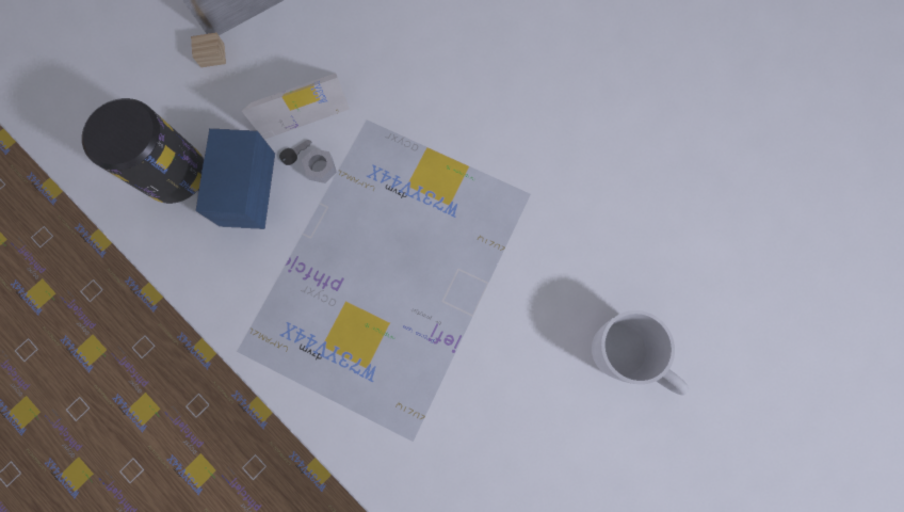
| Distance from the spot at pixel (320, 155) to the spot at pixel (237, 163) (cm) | 9.0 |
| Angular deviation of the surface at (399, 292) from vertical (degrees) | 90 |
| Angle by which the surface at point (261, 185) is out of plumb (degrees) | 0 |
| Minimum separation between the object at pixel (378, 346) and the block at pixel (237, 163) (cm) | 4.0 |
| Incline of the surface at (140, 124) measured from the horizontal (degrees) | 0 |
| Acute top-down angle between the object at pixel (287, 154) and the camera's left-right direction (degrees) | 36 |
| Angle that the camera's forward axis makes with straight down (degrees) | 13 |
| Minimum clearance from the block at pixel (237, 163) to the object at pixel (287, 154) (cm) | 0.6 |
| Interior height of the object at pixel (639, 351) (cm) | 5.8 |
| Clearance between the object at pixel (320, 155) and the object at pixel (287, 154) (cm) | 1.2 |
